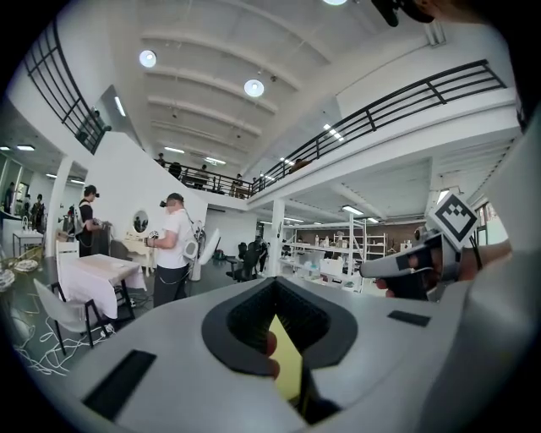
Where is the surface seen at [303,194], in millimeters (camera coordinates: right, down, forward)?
(968, -606, 3996)

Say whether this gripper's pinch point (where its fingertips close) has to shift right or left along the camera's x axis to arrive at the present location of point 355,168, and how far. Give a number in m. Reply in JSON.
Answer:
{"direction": "right", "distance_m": 1.302}

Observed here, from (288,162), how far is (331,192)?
157.9 cm

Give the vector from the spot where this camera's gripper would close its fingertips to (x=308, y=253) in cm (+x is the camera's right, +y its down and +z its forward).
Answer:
(73.6, 75.9, 240.1)

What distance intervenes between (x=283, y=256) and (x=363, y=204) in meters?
2.964

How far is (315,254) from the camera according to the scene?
8.133 feet

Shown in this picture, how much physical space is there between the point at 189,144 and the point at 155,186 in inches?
209.28

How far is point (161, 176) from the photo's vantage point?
274.5 centimetres

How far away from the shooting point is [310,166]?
98.76 inches

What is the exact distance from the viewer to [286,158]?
3.751 metres

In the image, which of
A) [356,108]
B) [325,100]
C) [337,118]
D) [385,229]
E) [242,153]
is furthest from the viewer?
[242,153]

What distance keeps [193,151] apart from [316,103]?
7.156 metres

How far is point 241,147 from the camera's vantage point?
671.9 cm

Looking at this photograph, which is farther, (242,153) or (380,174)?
(242,153)

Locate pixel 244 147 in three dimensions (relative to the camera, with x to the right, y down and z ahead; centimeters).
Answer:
(-161.8, -383.5, 681.2)

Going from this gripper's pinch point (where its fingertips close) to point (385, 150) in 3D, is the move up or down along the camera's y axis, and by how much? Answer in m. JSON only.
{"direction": "up", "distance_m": 0.937}

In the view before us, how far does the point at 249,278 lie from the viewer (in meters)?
2.362

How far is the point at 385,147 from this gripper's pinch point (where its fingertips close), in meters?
2.239

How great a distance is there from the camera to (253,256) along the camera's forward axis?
245.8 cm

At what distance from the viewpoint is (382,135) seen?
1291 mm

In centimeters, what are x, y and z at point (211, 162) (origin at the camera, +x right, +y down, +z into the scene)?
(-400.4, -336.0, 760.7)

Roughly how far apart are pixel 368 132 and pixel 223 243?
6.549 meters

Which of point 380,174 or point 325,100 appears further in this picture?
point 325,100

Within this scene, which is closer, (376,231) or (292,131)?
(292,131)

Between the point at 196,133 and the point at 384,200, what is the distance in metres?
8.574

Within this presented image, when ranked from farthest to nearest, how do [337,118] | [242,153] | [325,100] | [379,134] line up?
[242,153] → [337,118] → [325,100] → [379,134]

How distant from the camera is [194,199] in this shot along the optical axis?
128.31 inches
